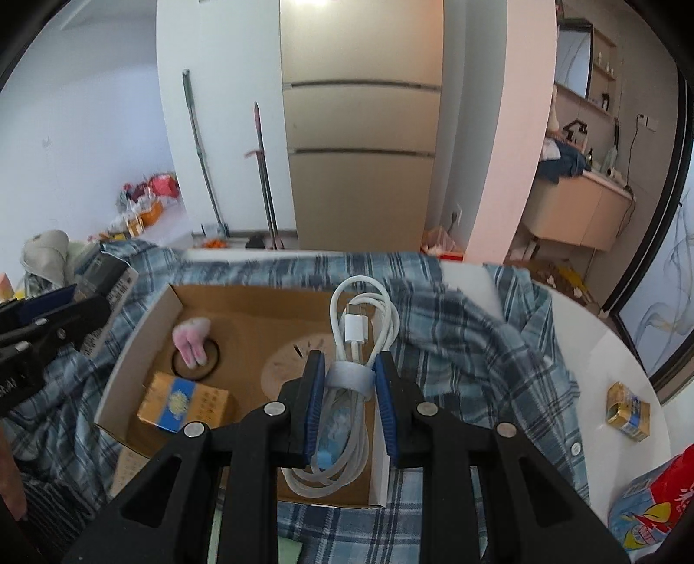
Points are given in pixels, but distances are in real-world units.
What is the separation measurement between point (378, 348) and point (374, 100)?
857 millimetres

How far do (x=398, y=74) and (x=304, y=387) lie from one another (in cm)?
90.8

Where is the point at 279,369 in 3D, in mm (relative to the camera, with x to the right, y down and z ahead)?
(-54, 65, 206)

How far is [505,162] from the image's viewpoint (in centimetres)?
84.7

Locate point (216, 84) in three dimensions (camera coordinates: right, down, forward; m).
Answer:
(-0.701, -1.111, 0.996)

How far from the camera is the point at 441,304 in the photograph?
0.876 feet

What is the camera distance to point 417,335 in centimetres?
25.9

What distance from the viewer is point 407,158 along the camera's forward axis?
2.709ft

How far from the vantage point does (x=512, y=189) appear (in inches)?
36.32

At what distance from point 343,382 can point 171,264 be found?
0.358 metres

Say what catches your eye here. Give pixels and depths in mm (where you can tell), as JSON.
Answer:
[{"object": "cardboard box", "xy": [243, 300], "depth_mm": 266}, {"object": "coiled white charging cable", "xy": [360, 334]}]

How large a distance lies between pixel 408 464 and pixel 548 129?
1.304 metres

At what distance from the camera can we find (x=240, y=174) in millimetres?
1397

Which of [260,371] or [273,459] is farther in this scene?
[260,371]

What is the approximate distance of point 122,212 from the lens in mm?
1922

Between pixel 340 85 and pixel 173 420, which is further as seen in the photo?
pixel 340 85

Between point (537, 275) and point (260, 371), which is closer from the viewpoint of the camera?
point (260, 371)

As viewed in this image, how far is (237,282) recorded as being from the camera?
312 millimetres
